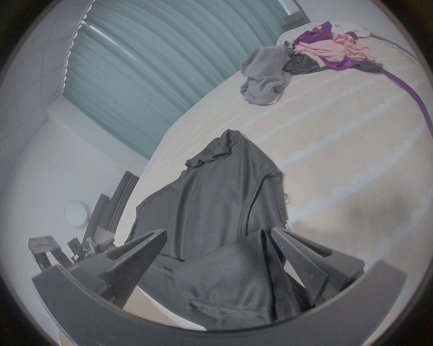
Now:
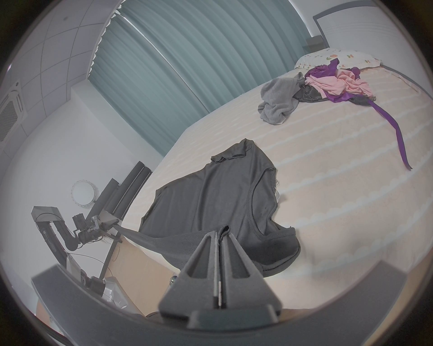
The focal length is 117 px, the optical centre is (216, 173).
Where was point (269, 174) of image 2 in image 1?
[272, 184]
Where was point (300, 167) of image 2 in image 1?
[321, 165]
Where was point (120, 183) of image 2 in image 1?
[110, 197]
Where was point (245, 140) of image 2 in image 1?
[228, 131]
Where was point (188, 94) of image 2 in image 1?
[165, 92]
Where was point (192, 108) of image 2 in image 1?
[171, 106]
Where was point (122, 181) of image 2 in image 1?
[112, 195]
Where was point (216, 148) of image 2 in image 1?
[195, 147]
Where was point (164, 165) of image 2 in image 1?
[146, 174]
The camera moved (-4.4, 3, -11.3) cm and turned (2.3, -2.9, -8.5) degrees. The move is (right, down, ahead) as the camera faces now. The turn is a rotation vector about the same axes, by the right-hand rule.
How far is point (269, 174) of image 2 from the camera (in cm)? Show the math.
In image 1: (272, 184)
Lens distortion: small
Corrected for the turn = (272, 184) rotated by (-2.3, 2.9, 8.5) degrees = (277, 198)
Parallax in y = 198 - 174 = 24 px
Pixels from centre = 198 - 173 = 25 px
Depth = (focal length * move down - pixels from centre * move ahead) / parallax = (117 * 3 - 25 * (-11.3)) / 24 = (351 - (-282.5)) / 24 = 633.5 / 24 = 26.4 cm
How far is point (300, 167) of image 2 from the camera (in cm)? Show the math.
In image 1: (321, 165)
Lens distortion: too large to triangulate
Depth by eye ≈ 22.7 cm
